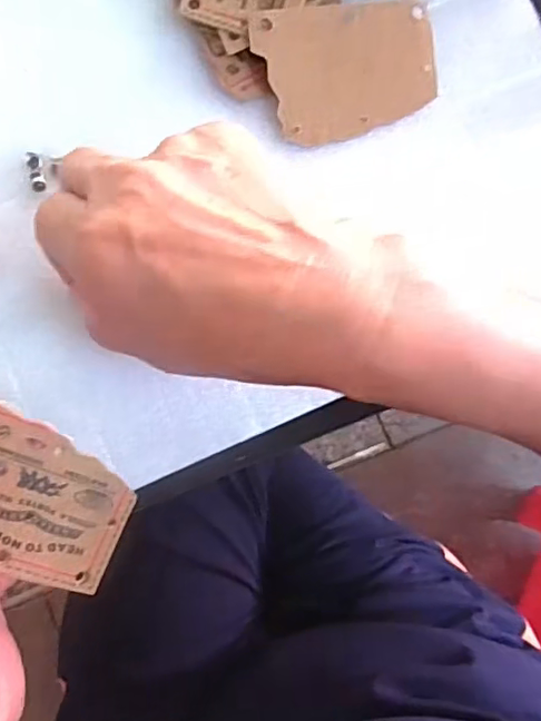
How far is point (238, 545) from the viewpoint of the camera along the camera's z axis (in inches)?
17.09

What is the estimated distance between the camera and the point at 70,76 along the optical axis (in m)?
0.288

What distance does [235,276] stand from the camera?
19.2cm

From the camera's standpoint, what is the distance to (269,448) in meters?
0.466

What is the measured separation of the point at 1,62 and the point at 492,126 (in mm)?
221

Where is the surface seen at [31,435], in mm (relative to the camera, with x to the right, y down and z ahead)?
(-80, 25, 201)

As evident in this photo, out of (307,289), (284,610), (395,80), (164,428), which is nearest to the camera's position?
(307,289)

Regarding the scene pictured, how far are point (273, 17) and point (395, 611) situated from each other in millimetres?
364

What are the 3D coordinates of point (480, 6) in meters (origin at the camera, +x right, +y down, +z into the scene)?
(0.091, -0.156, 0.302)

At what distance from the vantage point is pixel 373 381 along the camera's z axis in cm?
19.5

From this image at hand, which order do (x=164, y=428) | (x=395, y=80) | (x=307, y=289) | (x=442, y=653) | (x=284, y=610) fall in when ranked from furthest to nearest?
(x=284, y=610) > (x=442, y=653) > (x=395, y=80) > (x=164, y=428) > (x=307, y=289)

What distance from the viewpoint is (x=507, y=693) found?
35.2cm

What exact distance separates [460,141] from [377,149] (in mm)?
36

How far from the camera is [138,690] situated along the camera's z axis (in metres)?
0.369

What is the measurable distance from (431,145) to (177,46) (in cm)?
12.2

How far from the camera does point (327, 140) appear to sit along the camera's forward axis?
0.287m

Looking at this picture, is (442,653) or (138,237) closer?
(138,237)

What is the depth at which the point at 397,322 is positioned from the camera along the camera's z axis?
0.625 feet

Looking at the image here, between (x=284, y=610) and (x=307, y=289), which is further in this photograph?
(x=284, y=610)

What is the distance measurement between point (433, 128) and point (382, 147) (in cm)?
2.4

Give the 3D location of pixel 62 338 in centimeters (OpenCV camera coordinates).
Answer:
(-9.2, -0.9, 26.9)

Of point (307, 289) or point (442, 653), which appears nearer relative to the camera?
point (307, 289)

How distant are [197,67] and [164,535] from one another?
10.90 inches
